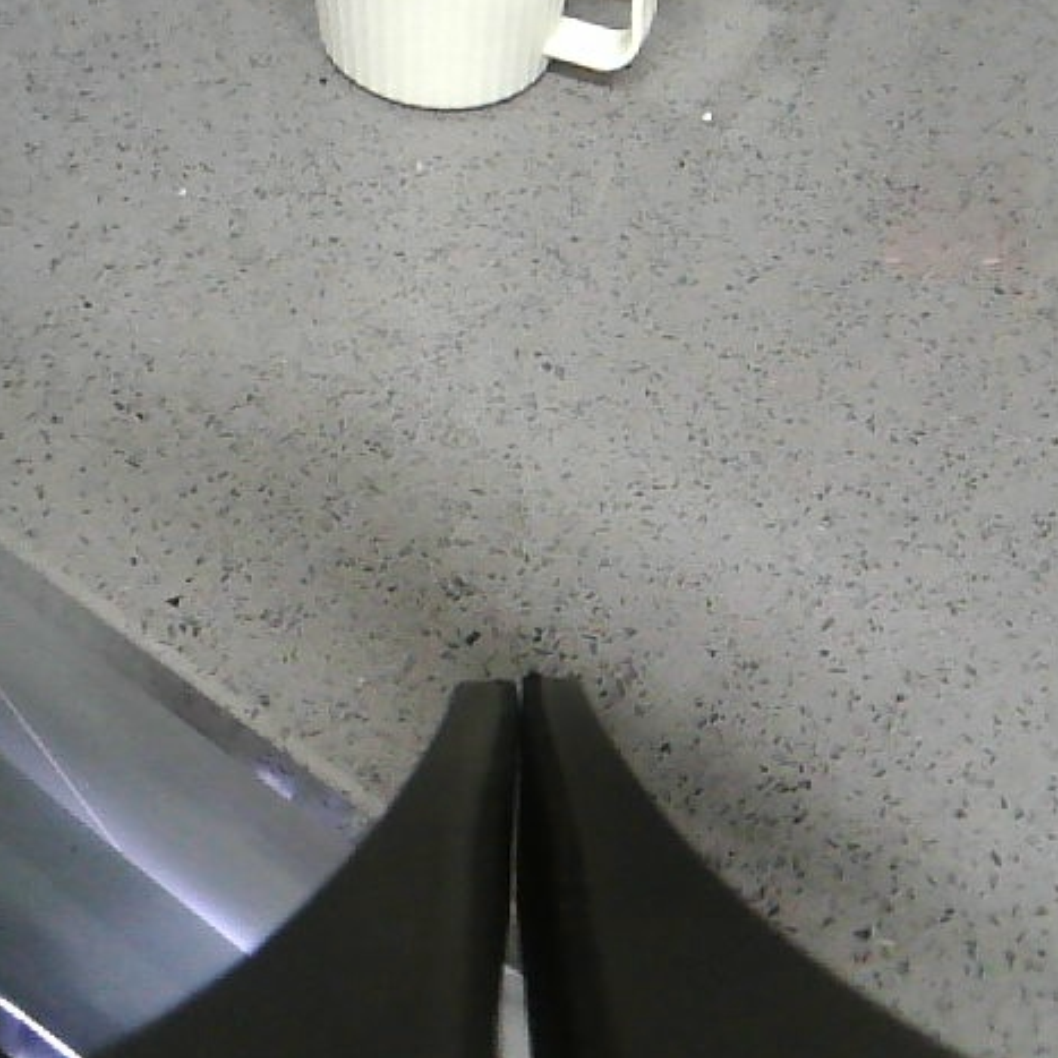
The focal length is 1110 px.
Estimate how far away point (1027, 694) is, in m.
0.250
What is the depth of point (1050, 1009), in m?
0.214
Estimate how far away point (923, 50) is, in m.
0.381
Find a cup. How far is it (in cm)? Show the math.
Location: (424, 41)
Endpoints: (325, 41), (642, 41)
Size in pixels = 642 - 325 = 317 px
Real size ~ 9.4 cm
Depth = focal length * real size / size in pixels = 1110 * 9.4 / 317 = 32.9 cm
